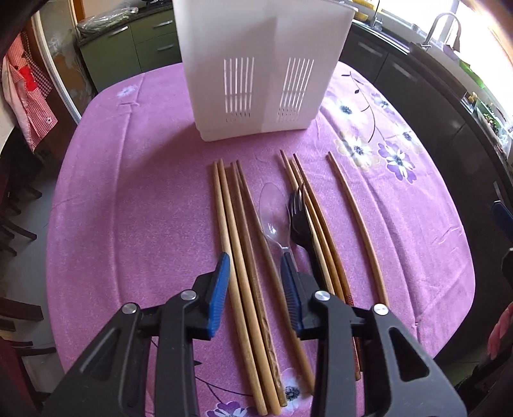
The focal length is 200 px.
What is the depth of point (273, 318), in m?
0.136
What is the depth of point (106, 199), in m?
0.167
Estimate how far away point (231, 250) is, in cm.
15.6
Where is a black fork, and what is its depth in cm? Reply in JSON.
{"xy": [301, 236], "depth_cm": 16.1}
